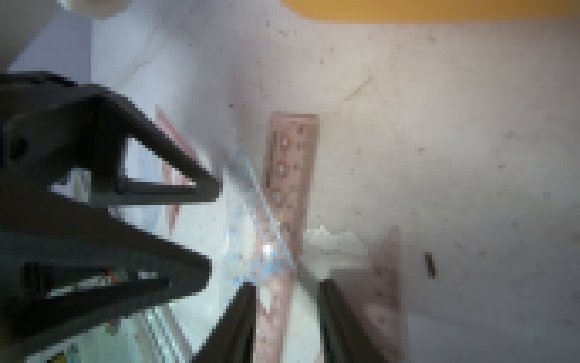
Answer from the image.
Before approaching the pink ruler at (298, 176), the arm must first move 5 millimetres to the right and 42 millimetres up.
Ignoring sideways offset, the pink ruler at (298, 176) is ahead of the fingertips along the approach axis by 32 millimetres.
